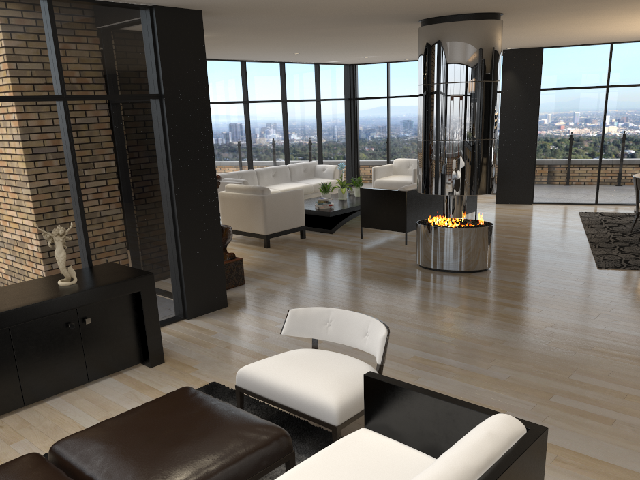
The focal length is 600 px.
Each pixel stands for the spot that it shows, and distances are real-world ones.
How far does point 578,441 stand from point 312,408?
5.12 feet

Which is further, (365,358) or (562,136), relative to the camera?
(562,136)

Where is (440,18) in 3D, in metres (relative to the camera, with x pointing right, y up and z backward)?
(1.25, 2.28, -6.48)

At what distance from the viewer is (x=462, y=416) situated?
231cm

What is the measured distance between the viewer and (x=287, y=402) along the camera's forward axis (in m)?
3.25

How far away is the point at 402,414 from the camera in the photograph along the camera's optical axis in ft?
8.25

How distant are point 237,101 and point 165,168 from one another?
5.88m

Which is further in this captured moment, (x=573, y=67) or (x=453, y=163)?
(x=573, y=67)

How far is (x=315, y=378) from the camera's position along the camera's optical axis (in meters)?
3.27

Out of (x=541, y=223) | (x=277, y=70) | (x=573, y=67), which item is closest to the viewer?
(x=541, y=223)

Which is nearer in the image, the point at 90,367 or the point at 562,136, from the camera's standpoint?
the point at 90,367

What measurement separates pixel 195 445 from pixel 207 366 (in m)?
2.03

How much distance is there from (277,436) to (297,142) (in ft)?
32.9

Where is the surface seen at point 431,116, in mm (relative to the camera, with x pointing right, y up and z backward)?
(1214, 1343, -6726)

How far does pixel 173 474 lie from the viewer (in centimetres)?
240

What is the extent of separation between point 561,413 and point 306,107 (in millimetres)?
9660

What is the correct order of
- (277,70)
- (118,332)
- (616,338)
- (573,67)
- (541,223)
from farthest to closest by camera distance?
(277,70), (573,67), (541,223), (616,338), (118,332)

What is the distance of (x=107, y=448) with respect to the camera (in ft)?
8.53

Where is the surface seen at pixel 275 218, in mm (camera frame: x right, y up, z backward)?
(-640, 300, -8612)

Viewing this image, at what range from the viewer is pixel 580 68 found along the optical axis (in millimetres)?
10740

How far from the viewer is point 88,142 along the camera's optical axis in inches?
193

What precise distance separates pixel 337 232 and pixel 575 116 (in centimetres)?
492

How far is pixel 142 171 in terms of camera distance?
17.3ft
